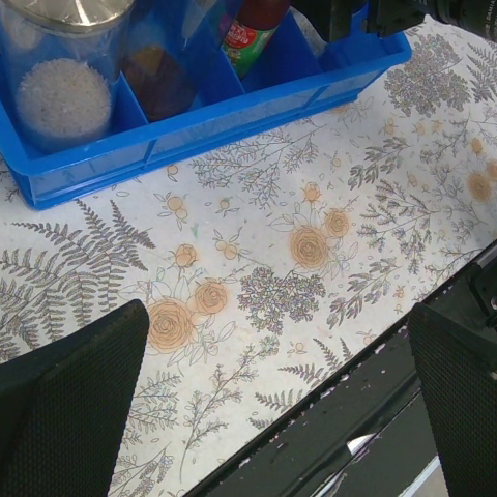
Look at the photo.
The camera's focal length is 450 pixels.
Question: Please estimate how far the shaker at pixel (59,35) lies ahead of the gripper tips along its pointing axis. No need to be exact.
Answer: 129 mm

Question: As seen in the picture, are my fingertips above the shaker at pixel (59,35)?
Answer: no

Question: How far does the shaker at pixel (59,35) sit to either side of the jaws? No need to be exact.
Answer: 104 mm to the left

